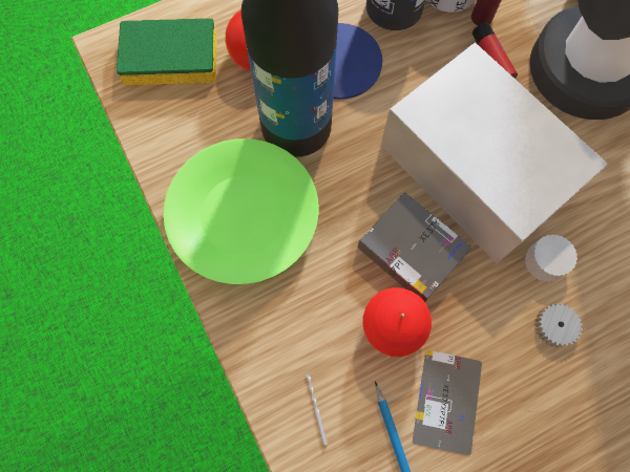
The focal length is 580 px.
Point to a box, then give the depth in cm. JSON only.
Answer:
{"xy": [414, 247], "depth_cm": 56.1}

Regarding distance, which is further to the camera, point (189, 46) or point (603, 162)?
point (189, 46)

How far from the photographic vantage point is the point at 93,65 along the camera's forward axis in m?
0.650

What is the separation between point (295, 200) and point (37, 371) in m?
0.985

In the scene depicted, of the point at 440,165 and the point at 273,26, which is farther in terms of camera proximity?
the point at 440,165

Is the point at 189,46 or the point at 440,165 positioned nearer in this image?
the point at 440,165

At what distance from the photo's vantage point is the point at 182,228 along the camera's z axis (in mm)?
578

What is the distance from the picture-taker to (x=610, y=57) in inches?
22.39

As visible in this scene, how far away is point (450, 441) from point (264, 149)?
13.17 inches

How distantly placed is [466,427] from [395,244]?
0.180m

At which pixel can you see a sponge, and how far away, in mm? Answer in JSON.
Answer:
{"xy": [167, 51], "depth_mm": 625}

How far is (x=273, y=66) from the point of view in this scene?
18.21 inches

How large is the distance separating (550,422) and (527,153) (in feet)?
0.815

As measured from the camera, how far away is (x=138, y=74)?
2.048 ft

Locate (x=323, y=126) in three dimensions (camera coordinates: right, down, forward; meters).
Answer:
(0.009, -0.109, 0.580)

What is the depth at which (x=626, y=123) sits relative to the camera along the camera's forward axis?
0.631 meters

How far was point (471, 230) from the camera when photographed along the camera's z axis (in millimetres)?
576

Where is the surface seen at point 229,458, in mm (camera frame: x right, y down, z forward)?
(-182, 475, 1245)

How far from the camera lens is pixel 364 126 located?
628 mm

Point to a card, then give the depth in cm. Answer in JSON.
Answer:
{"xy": [447, 403], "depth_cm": 54.2}
